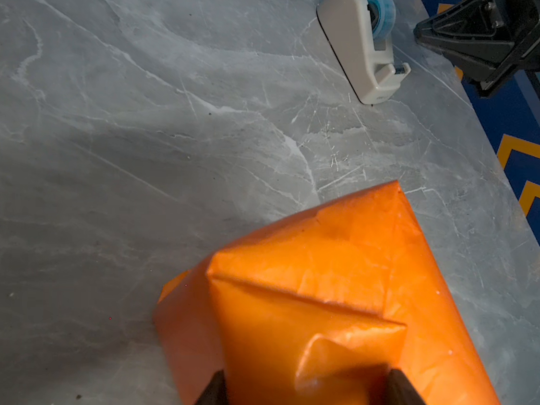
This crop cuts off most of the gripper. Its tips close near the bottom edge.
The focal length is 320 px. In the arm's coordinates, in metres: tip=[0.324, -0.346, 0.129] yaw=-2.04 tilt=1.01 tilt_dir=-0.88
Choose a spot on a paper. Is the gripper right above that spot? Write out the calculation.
Paper: at (333, 297)
Spot straight below the gripper: (305, 392)
Gap right in the picture ≈ -0.001 m
Gap up in the picture ≈ 0.023 m
Picture right, in the arm's axes = (cos(yaw), sin(yaw)) = (cos(-2.04), sin(-2.04)) = (-0.452, -0.892)
Picture up, in the arm's axes = (-sin(yaw), cos(yaw)) = (0.892, -0.452)
Move = gap right × picture right + gap up × picture up = -0.001 × (-0.452, -0.892) + 0.023 × (0.892, -0.452) = (0.021, -0.010) m
New position = tip + move = (0.324, -0.346) + (0.021, -0.010) = (0.345, -0.356) m
Distance to move = √(0.021² + (-0.010)²) = 0.023 m
Lined up (within 0.02 m)? 0.023 ≥ 0.02, so no
